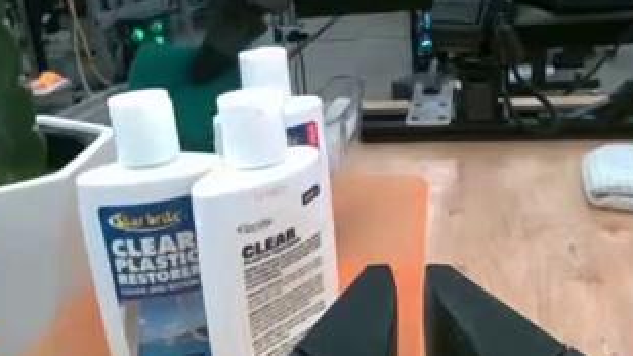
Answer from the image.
z offset point [416, 142] from point [27, 101] ... 38 centimeters
point [76, 54] depth ... 419 centimeters
depth order point [435, 136] vs point [140, 213] - farther ... point [435, 136]
point [263, 168] vs point [631, 142] farther ... point [631, 142]
